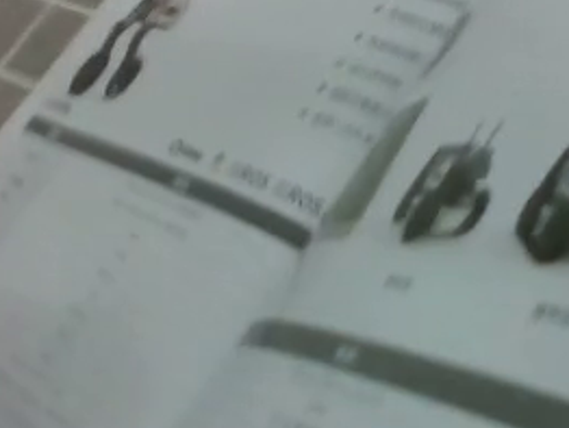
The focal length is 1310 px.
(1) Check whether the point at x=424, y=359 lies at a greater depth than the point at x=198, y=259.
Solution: Nope
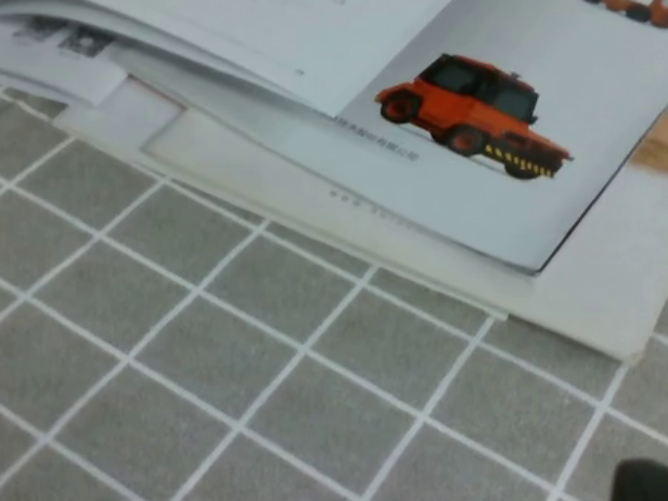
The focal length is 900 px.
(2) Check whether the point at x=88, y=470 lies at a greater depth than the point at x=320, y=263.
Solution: Nope
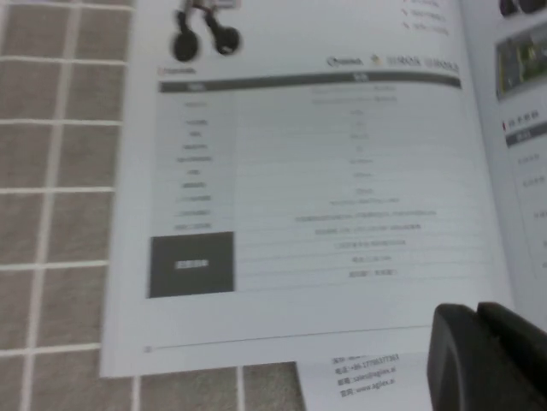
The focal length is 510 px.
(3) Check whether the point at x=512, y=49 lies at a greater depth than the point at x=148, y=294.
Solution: Yep
